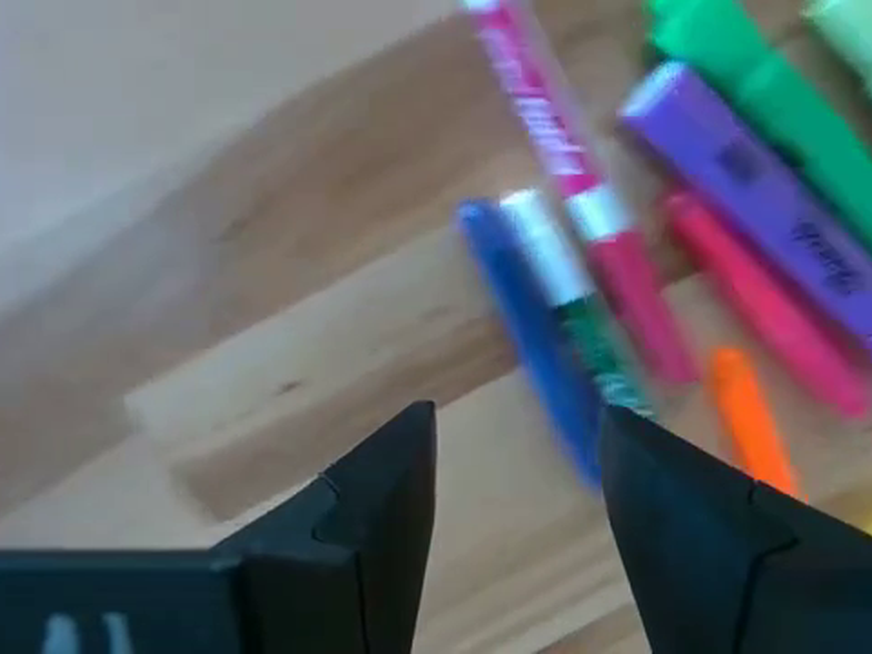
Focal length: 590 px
Operator: Find how much the red marker seen at x=509, y=35 is above or below the end effector axis, per the wrist camera. Report lengths in inches. Reply in plain English.
Robot: In the gripper's frame, the red marker seen at x=509, y=35 sits relative to its pointing line, up or down, at 2.9 in up.
Operator: fingertips—the blue marker seen at x=565, y=391 distance (inches)? Reply in plain English.
Robot: The straight-line distance between the gripper tips and the blue marker seen at x=565, y=391 is 2.0 in.
Operator: How much does the wrist need to advance for the fingertips to be even with the red marker seen at x=509, y=35 (inches)? Reply in plain English.
Robot: The fingertips would draw level with the red marker seen at x=509, y=35 after a forward move of 2.3 in.
Operator: Give the along-axis distance from the fingertip plane to the orange marker seen at x=747, y=416. Report lengths in inches. Reply in plain English.
Robot: The forward distance from the fingertips along the approach axis to the orange marker seen at x=747, y=416 is 2.1 in.
Operator: Right or left: which way to slide the gripper toward the orange marker seen at x=747, y=416? Reply in plain English.
Robot: In this image, the orange marker seen at x=747, y=416 sits on the gripper's right.
